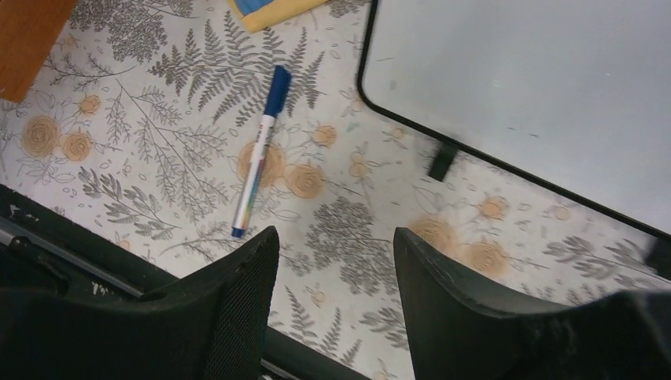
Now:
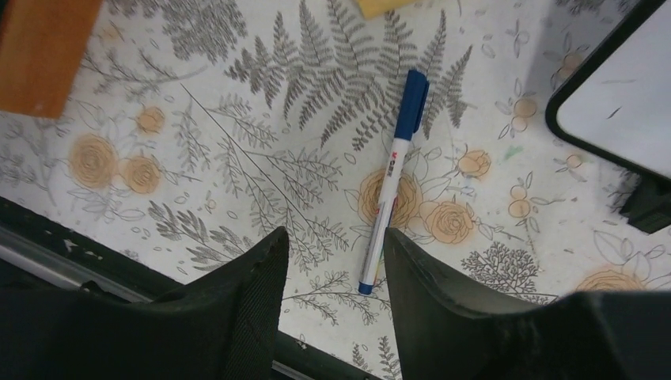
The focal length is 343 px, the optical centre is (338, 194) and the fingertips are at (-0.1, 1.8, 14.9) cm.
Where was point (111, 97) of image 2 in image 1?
[62, 88]
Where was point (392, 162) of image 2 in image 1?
[259, 132]
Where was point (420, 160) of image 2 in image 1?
[284, 133]
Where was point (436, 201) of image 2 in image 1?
[295, 164]
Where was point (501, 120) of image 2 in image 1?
[343, 103]
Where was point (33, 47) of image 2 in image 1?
[3, 45]
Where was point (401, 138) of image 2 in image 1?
[267, 114]
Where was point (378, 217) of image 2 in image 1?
[248, 175]
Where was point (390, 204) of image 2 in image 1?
[256, 164]
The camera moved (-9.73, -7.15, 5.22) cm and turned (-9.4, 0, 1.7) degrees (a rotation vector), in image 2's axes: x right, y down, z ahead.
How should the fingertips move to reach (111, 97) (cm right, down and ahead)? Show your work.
In image 1: (62, 88)
Lens distortion: small
With the camera's turn undone = (62, 88) rotated by (9.4, 0, -1.7) degrees = (40, 32)
Parallax in x = 40 - 111 = -71 px
Pixels from centre = 40 - 338 = -298 px
Depth = (focal length · move right - pixels from centre · move ahead) / parallax = (343 · (-9.73) - (-298) · 5.22) / (-71) = (-3337.39 - (-1555.56)) / (-71) = -1781.83 / (-71) = 25.1 cm
Right of the camera ≈ -16.9 cm
Down from the camera ≈ -7.1 cm
From the fingertips = (right, down, depth) - fingertips = (-16.9, -7.1, 25.1) - (-0.1, 1.8, 14.9) = (-16.8, -8.9, 10.2) cm
Would closing now pinch that exact spot? no
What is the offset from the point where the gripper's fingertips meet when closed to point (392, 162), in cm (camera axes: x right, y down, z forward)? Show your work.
In image 1: (259, 132)
Lens distortion: small
With the camera's turn undone = (259, 132) rotated by (9.4, 0, -1.7) degrees = (253, 74)
Parallax in x = 253 - 392 = -139 px
Pixels from centre = 253 - 338 = -85 px
Depth = (focal length · move right - pixels from centre · move ahead) / parallax = (343 · (-9.73) - (-85) · 5.22) / (-139) = (-3337.39 - (-443.7)) / (-139) = -2893.69 / (-139) = 20.8 cm
Right of the camera = (x - centre x) · depth / focal length = (392 - 338) · 20.8 / 343 = 3.3 cm
Down from the camera = (y - centre y) · depth / focal length = (162 - 194) · 20.8 / 343 = -1.9 cm
From the fingertips = (right, down, depth) - fingertips = (3.3, -1.9, 20.8) - (-0.1, 1.8, 14.9) = (3.4, -3.7, 5.9) cm
Would closing now pinch that exact spot? no
